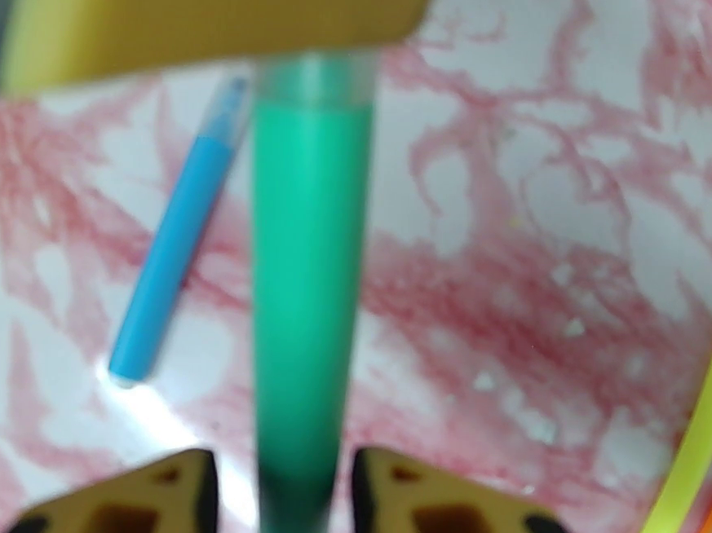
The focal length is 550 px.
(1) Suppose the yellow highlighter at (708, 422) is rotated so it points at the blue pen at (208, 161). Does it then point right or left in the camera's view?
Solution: left
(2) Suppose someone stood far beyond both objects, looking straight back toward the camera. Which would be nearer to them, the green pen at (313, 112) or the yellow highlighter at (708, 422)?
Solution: the yellow highlighter
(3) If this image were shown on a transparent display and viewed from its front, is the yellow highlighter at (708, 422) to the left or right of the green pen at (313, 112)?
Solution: right
